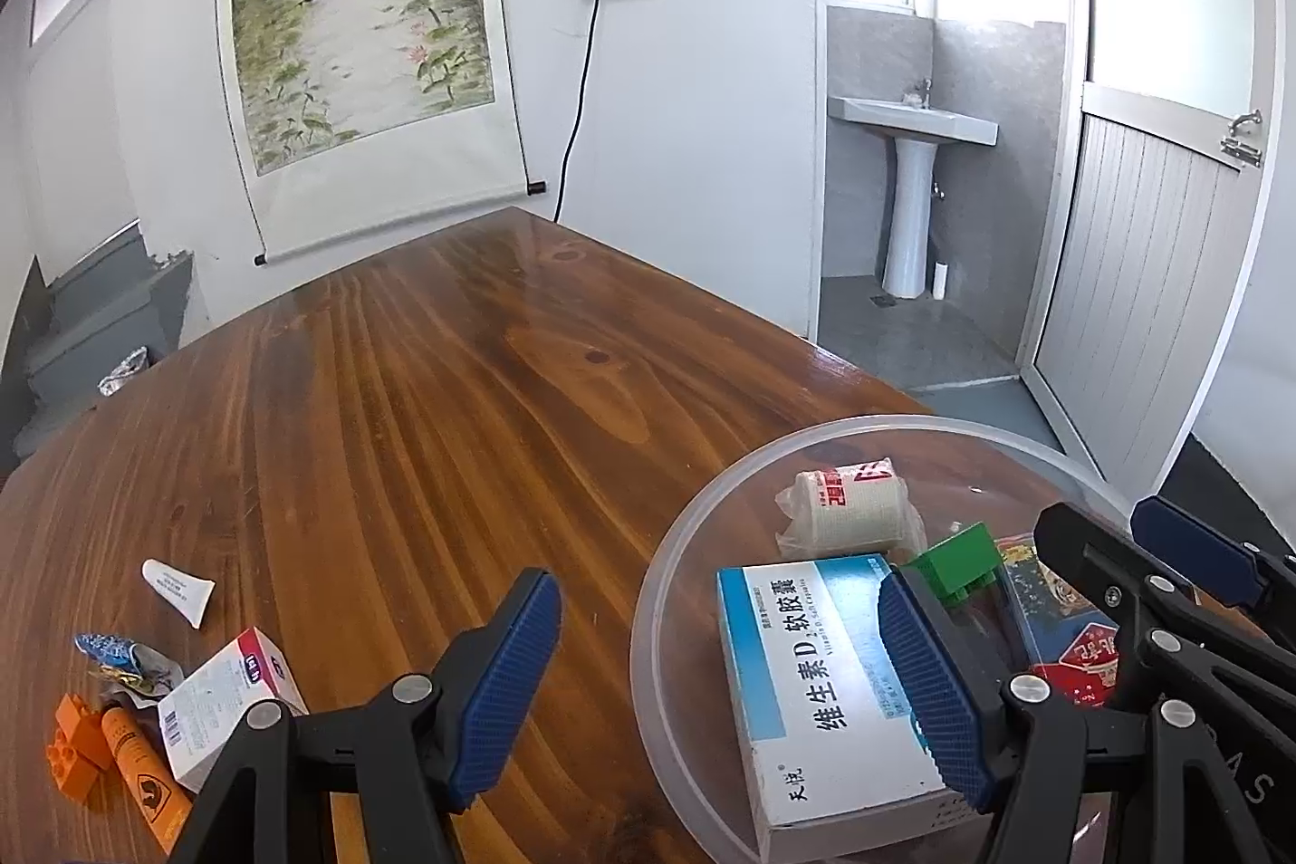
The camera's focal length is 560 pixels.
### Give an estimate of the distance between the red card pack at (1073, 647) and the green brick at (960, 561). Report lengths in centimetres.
5.8

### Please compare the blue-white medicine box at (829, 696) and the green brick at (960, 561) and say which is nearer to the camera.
blue-white medicine box

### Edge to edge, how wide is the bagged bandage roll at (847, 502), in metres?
0.035

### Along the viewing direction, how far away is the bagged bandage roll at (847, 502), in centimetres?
21.1

